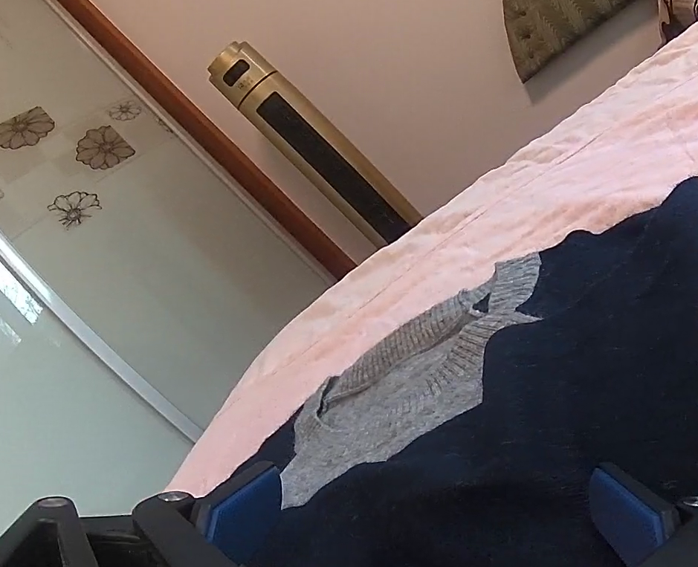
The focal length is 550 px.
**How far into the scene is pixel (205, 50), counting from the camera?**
Roughly 1.496 m.

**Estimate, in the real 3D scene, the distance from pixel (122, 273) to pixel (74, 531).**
I'd say 1.189 m.

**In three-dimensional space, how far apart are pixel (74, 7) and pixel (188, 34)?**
My estimate is 0.458 m.

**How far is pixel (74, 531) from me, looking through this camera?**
0.078 m.

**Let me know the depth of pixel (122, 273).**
1.172 m or so.

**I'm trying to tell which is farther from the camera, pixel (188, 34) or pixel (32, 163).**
Probably pixel (188, 34).

